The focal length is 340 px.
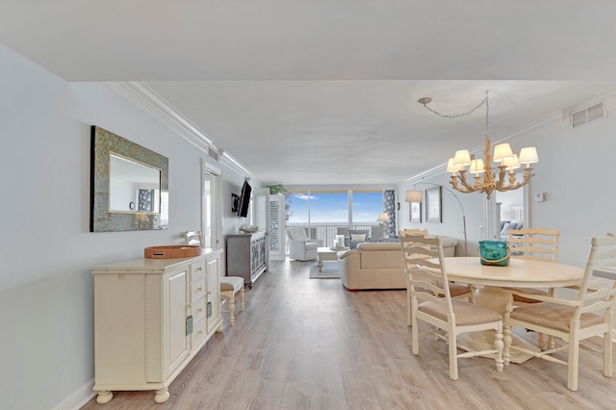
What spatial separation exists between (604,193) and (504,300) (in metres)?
1.53

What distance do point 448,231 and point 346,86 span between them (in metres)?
5.48

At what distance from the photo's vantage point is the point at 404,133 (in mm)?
4547

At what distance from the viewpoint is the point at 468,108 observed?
353cm

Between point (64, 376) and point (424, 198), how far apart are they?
804 centimetres

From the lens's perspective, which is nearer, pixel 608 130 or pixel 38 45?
pixel 38 45

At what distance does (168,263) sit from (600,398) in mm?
2980

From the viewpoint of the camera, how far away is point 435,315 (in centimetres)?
266

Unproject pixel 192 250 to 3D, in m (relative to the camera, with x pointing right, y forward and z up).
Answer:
(-0.95, 2.78, -0.38)

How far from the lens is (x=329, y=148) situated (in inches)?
216

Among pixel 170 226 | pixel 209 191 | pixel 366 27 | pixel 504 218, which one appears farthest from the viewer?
pixel 504 218

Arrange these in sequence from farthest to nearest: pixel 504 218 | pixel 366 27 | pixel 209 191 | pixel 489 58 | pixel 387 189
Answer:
1. pixel 387 189
2. pixel 504 218
3. pixel 209 191
4. pixel 489 58
5. pixel 366 27

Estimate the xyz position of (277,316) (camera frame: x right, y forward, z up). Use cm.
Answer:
(-36, 407, -133)

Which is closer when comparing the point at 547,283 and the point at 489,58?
the point at 489,58

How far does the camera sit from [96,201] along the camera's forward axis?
2301 mm

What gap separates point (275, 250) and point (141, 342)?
743cm

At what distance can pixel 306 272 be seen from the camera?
7363 millimetres

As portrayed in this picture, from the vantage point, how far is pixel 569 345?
231cm

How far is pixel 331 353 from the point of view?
9.62 feet

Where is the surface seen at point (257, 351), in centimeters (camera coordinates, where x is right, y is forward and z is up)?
(-45, 299, -130)

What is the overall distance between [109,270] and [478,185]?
10.7 ft

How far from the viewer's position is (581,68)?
2.05m

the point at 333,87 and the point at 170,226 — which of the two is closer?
the point at 333,87
